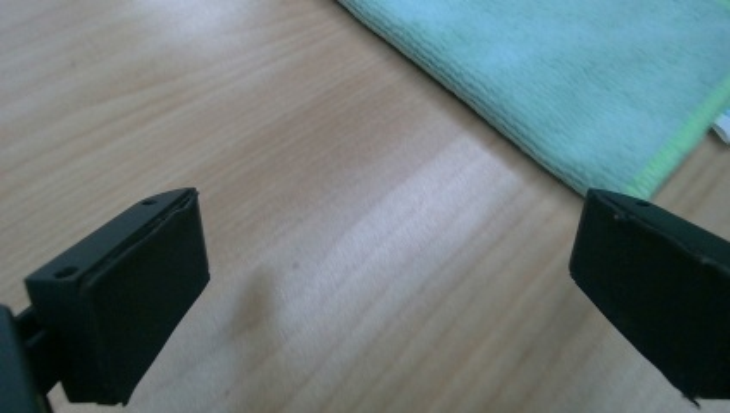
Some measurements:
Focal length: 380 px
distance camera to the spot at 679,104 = 5.6 in
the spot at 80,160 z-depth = 5.4 in
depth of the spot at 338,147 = 5.4 in
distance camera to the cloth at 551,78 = 5.8 in
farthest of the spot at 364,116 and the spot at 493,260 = the spot at 364,116
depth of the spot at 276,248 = 4.8 in
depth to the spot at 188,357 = 4.3 in
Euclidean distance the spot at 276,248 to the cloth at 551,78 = 4.9 in
